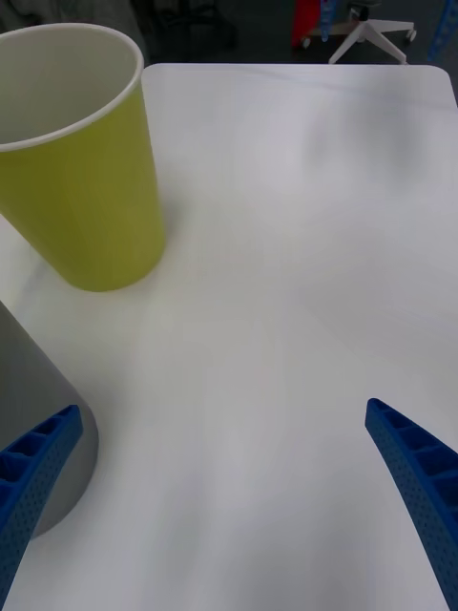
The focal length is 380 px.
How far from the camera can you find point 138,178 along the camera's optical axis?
0.379 meters

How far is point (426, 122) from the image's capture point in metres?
0.620

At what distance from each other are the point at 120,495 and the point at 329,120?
25.15 inches

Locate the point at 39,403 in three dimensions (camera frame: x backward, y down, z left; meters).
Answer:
(-0.260, 0.067, 0.131)

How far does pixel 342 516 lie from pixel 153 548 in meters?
0.172

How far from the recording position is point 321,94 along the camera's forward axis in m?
0.683

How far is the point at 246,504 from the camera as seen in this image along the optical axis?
346mm

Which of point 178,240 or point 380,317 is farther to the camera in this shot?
point 178,240

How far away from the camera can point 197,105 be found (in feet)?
2.276

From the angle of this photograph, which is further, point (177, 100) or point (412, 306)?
point (177, 100)

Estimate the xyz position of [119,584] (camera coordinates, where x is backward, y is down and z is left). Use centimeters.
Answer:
(-32.0, 23.9, 9.3)

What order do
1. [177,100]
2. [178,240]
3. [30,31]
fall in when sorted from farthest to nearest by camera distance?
[177,100] → [178,240] → [30,31]

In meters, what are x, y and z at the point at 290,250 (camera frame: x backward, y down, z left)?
(-0.500, -0.076, -0.083)

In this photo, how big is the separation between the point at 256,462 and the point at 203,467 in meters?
0.052

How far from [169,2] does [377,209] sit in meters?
2.700

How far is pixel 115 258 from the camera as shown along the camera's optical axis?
43.3 cm

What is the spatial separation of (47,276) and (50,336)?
0.096 meters

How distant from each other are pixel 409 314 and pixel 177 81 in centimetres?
63.4

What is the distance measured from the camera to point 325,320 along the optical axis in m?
0.441

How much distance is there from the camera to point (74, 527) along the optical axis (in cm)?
34.6

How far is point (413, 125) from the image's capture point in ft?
2.026

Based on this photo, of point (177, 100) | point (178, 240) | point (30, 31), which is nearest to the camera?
point (30, 31)

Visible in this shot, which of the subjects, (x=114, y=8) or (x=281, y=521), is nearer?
(x=281, y=521)
